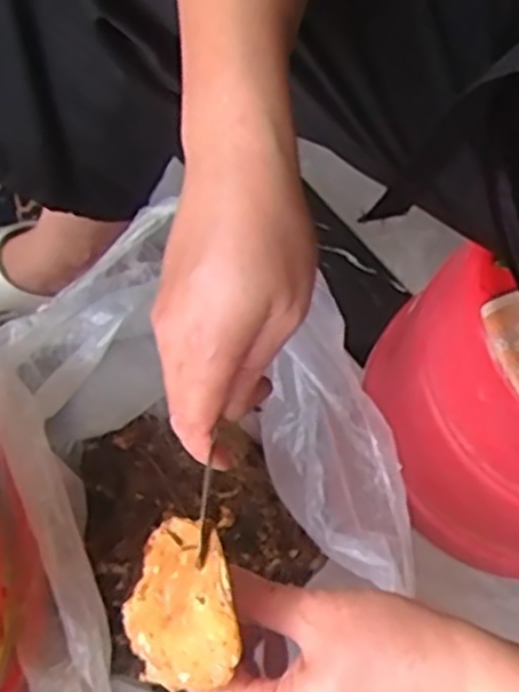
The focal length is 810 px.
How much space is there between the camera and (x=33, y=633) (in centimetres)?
50.1

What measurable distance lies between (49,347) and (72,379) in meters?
0.03

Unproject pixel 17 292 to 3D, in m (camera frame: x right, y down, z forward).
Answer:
(-0.235, -0.052, 0.780)

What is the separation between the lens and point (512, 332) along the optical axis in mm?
554

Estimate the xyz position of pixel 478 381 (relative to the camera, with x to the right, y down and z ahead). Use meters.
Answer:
(0.152, 0.025, 0.568)

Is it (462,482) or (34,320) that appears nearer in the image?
(34,320)

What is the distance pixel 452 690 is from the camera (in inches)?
11.85

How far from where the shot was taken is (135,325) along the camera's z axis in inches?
22.57

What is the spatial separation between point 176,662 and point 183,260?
175 mm

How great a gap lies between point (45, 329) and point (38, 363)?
31mm

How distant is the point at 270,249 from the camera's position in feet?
1.14

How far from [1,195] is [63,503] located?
48.2cm

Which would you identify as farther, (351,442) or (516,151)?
(351,442)

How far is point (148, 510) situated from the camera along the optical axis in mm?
681

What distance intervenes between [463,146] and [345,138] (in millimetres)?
64

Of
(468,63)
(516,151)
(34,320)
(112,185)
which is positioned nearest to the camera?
(516,151)

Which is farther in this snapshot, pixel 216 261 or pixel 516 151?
pixel 516 151

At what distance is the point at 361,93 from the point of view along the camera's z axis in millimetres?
448

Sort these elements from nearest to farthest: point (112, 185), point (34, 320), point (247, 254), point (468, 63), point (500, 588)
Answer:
point (247, 254) < point (468, 63) < point (34, 320) < point (112, 185) < point (500, 588)

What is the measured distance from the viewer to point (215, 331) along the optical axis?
0.35 m

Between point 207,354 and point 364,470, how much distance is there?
30.1cm

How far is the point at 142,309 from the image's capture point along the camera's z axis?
22.38 inches

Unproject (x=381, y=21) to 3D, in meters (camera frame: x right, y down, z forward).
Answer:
(0.063, -0.168, 0.436)
